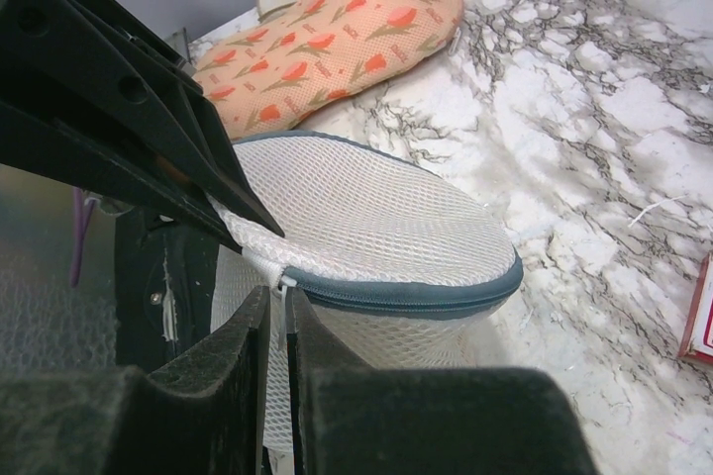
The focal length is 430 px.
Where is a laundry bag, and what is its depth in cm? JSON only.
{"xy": [396, 252], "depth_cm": 17.3}
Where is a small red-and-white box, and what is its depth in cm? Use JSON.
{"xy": [687, 353], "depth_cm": 23.5}
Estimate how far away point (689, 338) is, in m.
0.236
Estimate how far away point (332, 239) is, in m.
0.179
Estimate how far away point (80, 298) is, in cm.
44.8
